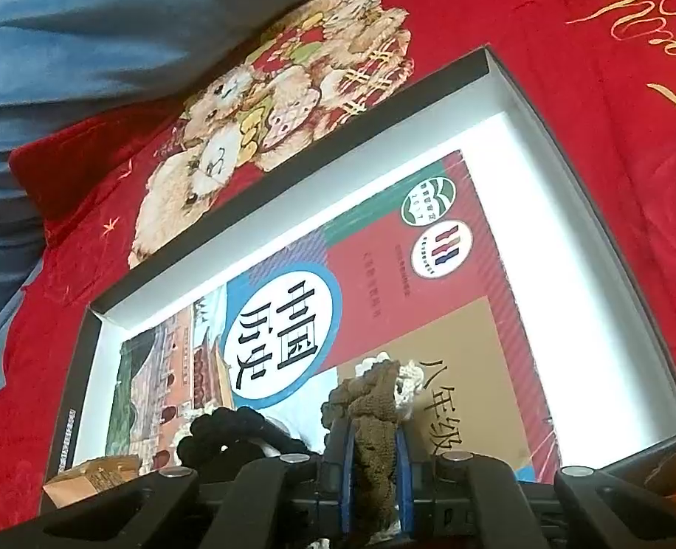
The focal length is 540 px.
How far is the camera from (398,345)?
22.5 cm

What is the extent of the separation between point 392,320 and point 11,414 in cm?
39.3

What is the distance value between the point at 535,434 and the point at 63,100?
22.97 inches

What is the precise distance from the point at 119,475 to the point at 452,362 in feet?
0.629

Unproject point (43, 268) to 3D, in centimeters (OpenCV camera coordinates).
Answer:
(-35.8, -1.0, 60.1)

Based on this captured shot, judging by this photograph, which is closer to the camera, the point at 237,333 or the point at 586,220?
the point at 586,220

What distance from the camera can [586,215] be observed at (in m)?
0.179

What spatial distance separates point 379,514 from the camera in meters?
0.118

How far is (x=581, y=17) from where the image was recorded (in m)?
0.277

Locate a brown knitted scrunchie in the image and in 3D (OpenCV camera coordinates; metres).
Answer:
(372, 418), at (0.008, 0.036, 0.133)

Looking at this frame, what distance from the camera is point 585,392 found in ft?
0.540

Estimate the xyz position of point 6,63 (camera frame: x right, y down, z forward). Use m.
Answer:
(-0.384, -0.245, 0.515)

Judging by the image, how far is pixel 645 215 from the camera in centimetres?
18.6

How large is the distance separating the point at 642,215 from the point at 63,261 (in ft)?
1.857

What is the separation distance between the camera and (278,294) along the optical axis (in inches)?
11.62

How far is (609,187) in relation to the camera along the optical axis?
204mm

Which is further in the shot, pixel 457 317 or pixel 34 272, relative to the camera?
pixel 34 272

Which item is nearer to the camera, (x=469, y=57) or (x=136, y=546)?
(x=136, y=546)
